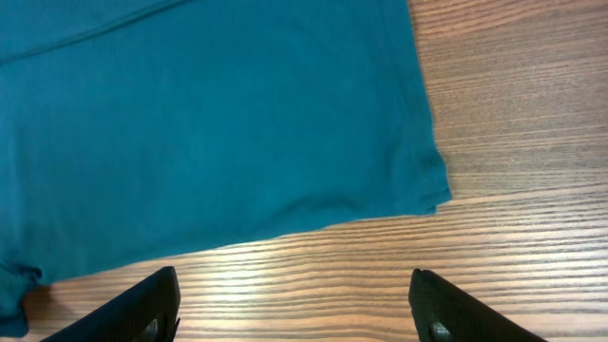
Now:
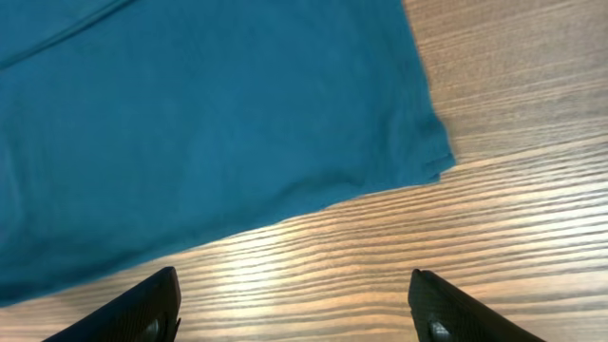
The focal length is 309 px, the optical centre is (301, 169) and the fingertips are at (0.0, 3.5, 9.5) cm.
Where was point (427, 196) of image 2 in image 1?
[422, 226]
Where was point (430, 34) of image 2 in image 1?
[438, 76]
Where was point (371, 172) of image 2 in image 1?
[371, 198]
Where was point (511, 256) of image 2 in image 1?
[496, 291]
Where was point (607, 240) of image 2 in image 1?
[585, 285]
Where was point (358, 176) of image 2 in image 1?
[358, 200]
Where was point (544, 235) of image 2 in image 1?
[529, 274]
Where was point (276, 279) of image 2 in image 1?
[266, 294]
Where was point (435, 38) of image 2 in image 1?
[442, 80]
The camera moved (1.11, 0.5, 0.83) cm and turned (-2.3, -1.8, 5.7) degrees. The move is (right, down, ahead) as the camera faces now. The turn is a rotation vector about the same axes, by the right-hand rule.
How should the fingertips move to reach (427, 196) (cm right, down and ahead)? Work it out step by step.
Same point in image 1: (422, 226)
Lens distortion: small
Without the rotation = (422, 226) rotated by (2.3, 1.8, -5.7) degrees = (437, 201)
Disparity in x = 437 - 427 = 10 px
Pixels from centre = 437 - 301 = 136 px
Depth = (focal length * move right - pixels from centre * move ahead) / disparity = (309 * 1.11 - 136 * 0.83) / 10 = (342.99 - 112.88) / 10 = 230.11 / 10 = 23.0 cm
Right of the camera = (x - centre x) * depth / focal length = (427 - 301) * 23.0 / 309 = 9.4 cm
Down from the camera = (y - centre y) * depth / focal length = (196 - 169) * 23.0 / 309 = 2.0 cm
Offset = (right, down, depth) - fingertips = (9.4, 2.0, 23.0) - (0.0, 3.5, 9.5) = (9.4, -1.5, 13.5) cm
Is that point where the fingertips would close? no
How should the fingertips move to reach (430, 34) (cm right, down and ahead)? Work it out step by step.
Same point in image 1: (438, 76)
Lens distortion: small
Without the rotation = (438, 76) rotated by (2.3, 1.8, -5.7) degrees = (441, 47)
Disparity in y = 47 - 34 = 13 px
Pixels from centre = 47 - 169 = -122 px
Depth = (focal length * move down - pixels from centre * move ahead) / disparity = (309 * 0.5 - (-122) * 0.83) / 13 = (154.5 - (-101.26)) / 13 = 255.76 / 13 = 19.7 cm
Right of the camera: about 8.3 cm
Down from the camera: about -8.7 cm
Offset = (right, down, depth) - fingertips = (8.3, -8.7, 19.7) - (0.0, 3.5, 9.5) = (8.3, -12.2, 10.2) cm
Is that point where the fingertips would close? no
